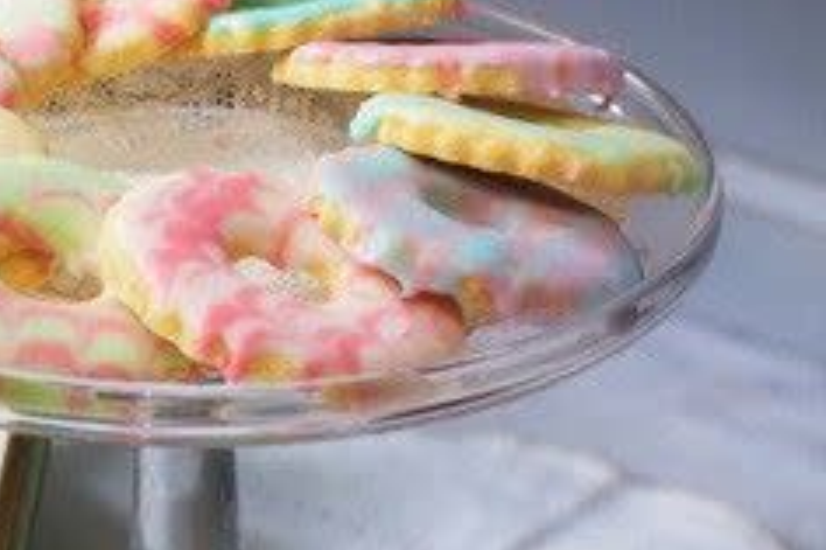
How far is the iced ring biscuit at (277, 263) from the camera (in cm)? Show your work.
Edge pixels: (136, 184), (395, 376)
Physical size ≈ 7.8 cm
Size in the image = sqrt((395 - 136)^2 + (376 - 184)^2) = 322 px
Focal length ≈ 4560 px
Distance from the camera = focal length * physical size / size in the image = 4560 * 7.8 / 322 = 110.5 cm
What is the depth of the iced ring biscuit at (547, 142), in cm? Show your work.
Edge pixels: (351, 120), (700, 178)
Physical size ≈ 8.7 cm
Size in the image = sqrt((700 - 351)^2 + (178 - 120)^2) = 354 px
Distance from the camera = focal length * physical size / size in the image = 4560 * 8.7 / 354 = 112.1 cm
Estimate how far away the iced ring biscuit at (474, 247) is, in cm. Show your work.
Edge pixels: (312, 180), (635, 278)
Physical size ≈ 8.3 cm
Size in the image = sqrt((635 - 312)^2 + (278 - 180)^2) = 338 px
Distance from the camera = focal length * physical size / size in the image = 4560 * 8.3 / 338 = 112.0 cm
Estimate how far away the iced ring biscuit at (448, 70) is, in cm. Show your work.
Edge pixels: (272, 72), (626, 74)
Physical size ≈ 9.0 cm
Size in the image = sqrt((626 - 272)^2 + (74 - 72)^2) = 354 px
Distance from the camera = focal length * physical size / size in the image = 4560 * 9.0 / 354 = 115.9 cm
